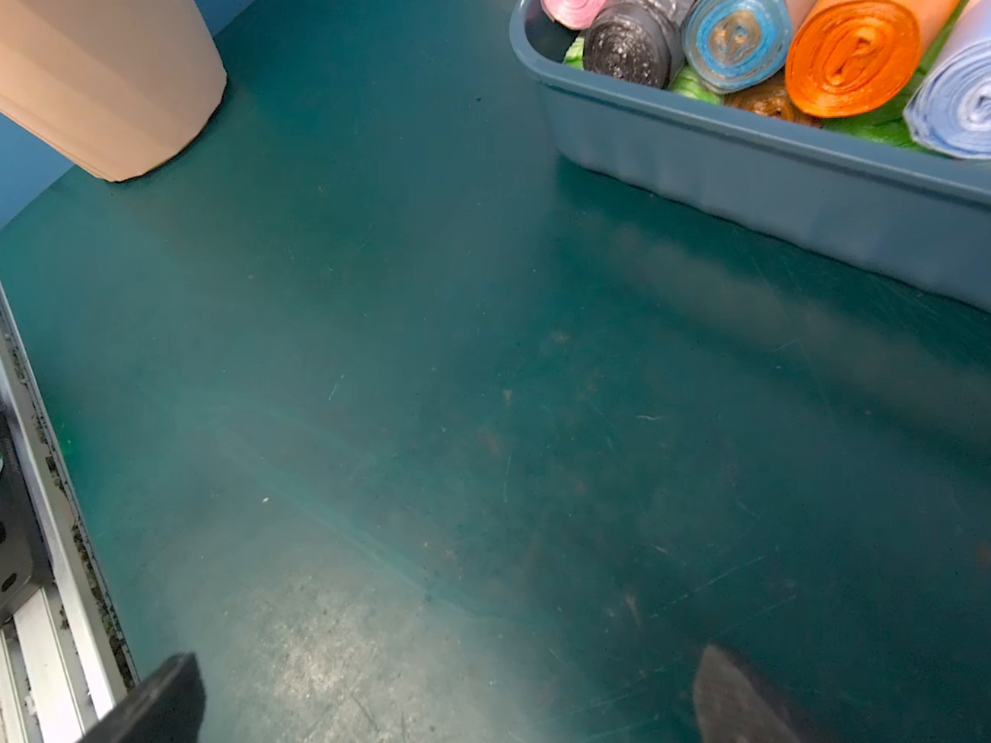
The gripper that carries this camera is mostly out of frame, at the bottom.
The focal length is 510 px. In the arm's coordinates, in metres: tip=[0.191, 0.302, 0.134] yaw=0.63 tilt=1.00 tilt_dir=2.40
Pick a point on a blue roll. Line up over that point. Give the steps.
Blue roll: at (755, 5)
Going straight down, the gripper lands at: (534, 706)
Error right in the picture ≈ 0.122 m
Error up in the picture ≈ 0.232 m
Picture right, in the arm's axes = (cos(yaw), sin(yaw)) = (cos(0.63), sin(0.63)) = (0.808, 0.589)
Picture up, in the arm's axes = (-sin(yaw), cos(yaw)) = (-0.589, 0.808)
Move = error right × picture right + error up × picture up = 0.122 × (0.808, 0.589) + 0.232 × (-0.589, 0.808) = (-0.038, 0.259) m
Goal = tip + move = (0.191, 0.302) + (-0.038, 0.259) = (0.153, 0.561) m
Length of the move = √((-0.038)² + 0.259²) = 0.262 m
Lined up before moving (within 0.02 m)? 0.262 ≥ 0.02, so no
